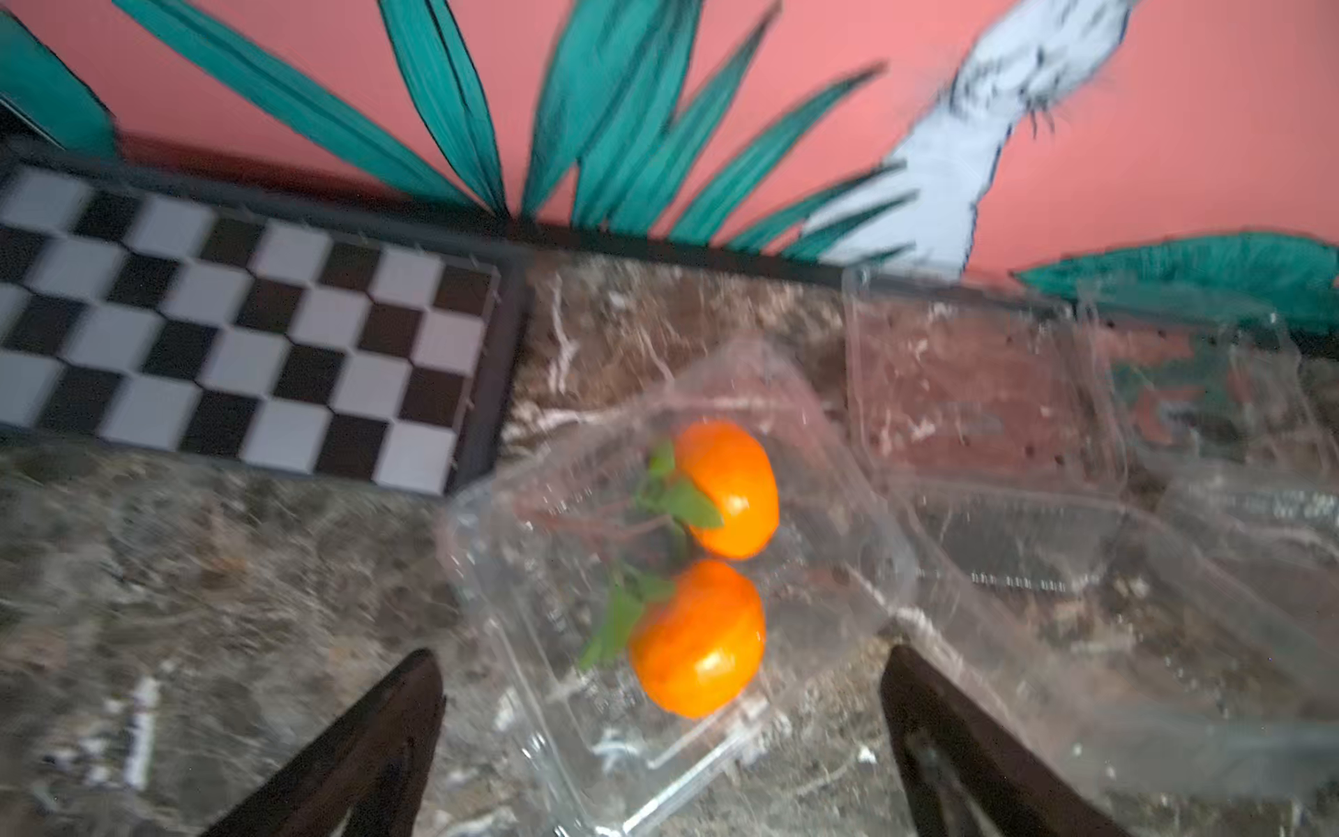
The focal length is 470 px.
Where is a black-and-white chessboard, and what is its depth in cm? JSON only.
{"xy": [225, 329], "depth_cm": 21.4}
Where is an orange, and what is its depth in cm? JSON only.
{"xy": [699, 637], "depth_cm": 18.2}
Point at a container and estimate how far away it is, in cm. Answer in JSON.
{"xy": [625, 759], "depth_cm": 22.1}
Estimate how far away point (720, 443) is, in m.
0.214
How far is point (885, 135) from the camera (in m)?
0.263
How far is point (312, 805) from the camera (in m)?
0.061
